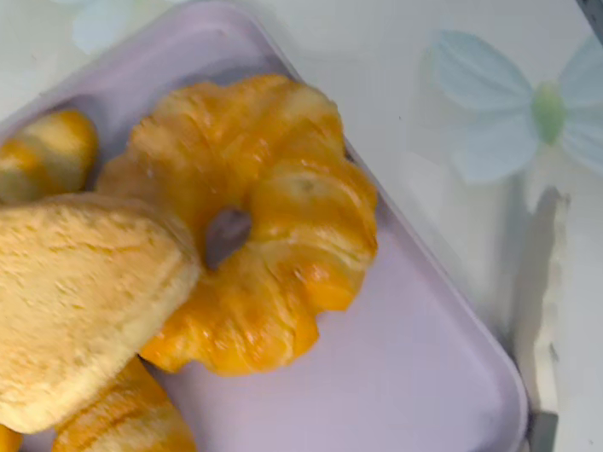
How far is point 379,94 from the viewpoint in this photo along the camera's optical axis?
1.136 ft

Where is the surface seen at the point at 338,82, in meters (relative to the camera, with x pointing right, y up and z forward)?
(0.014, 0.069, 0.347)

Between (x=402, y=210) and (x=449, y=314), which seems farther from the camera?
(x=402, y=210)

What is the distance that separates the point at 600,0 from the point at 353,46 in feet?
0.430

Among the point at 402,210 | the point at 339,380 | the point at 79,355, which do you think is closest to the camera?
the point at 79,355

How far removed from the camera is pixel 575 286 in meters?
0.316

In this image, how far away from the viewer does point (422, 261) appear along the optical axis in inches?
11.96

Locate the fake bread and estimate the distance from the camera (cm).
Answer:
[30, 303], 21.7 cm

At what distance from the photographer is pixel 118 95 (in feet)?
1.086

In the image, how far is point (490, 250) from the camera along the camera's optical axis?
31.9cm

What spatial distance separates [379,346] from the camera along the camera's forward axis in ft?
0.961

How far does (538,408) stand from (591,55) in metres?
0.175

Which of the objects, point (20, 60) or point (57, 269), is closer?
point (57, 269)

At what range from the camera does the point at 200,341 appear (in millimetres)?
251

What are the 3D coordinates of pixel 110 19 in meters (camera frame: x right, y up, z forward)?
(-0.115, 0.115, 0.350)

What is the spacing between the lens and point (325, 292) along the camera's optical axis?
26.5 cm

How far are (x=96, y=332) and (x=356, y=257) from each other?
0.118 m

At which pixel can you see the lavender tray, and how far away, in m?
[359, 416], 0.280 m

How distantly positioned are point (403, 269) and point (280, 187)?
0.250ft
